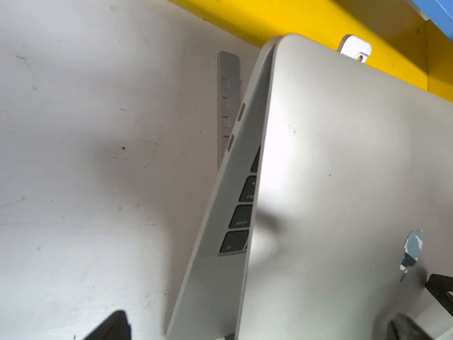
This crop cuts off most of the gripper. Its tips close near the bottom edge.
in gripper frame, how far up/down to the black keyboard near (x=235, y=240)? 27 millimetres down
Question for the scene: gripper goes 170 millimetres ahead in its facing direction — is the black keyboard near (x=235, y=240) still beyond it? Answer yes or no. no
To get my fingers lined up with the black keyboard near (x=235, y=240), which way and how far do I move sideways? 16 millimetres to the left
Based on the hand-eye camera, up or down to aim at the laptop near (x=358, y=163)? up
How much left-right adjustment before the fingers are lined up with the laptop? 50 millimetres to the right
